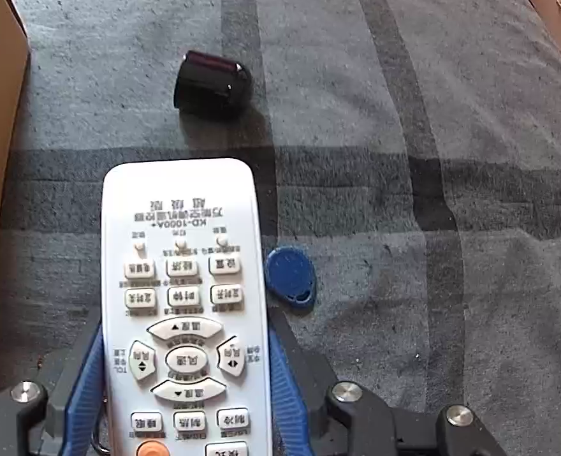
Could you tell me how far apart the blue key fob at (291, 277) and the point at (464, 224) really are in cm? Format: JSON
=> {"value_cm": 11.9}
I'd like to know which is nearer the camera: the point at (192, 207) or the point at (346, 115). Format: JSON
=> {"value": "point at (192, 207)"}
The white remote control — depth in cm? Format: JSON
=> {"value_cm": 9.9}
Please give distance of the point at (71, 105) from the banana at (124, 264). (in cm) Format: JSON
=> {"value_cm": null}
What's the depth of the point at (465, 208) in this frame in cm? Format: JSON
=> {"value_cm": 23.6}
